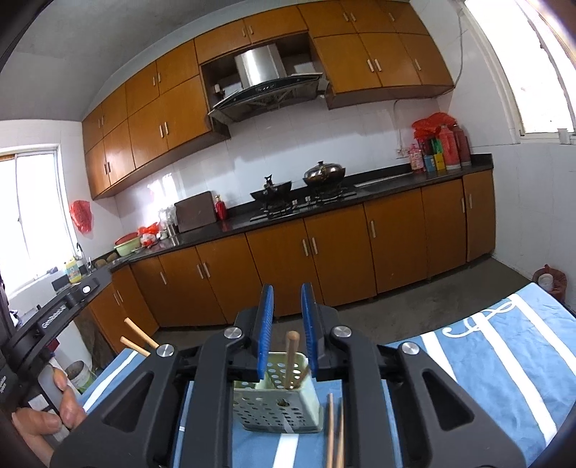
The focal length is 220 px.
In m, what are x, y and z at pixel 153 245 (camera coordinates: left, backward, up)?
(1.224, -1.765, -0.106)

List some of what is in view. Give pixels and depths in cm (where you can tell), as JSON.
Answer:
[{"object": "stove", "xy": [299, 205], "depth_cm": 143.4}, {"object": "blue striped tablecloth", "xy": [497, 367]}, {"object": "pale green perforated utensil holder", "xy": [277, 400], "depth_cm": 20.6}]

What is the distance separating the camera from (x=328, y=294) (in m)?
1.45

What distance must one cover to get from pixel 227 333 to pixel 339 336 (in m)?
0.04

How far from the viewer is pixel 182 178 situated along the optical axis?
1.90 metres

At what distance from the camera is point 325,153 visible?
174.2 centimetres

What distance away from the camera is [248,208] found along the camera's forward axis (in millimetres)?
1891

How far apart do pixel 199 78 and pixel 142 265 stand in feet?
5.10

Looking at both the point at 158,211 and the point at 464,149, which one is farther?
the point at 158,211

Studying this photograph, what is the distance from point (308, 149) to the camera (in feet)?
5.73

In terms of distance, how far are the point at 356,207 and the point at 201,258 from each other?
1.08 meters

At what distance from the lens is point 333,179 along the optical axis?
4.769ft

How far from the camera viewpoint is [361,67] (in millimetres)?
1207

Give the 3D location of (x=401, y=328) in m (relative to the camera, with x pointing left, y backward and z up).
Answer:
(-0.672, -1.107, -0.563)

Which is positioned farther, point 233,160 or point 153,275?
point 233,160

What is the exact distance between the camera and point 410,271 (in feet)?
4.47

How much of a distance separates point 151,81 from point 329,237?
1975 millimetres

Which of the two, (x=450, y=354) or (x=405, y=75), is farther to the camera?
(x=405, y=75)
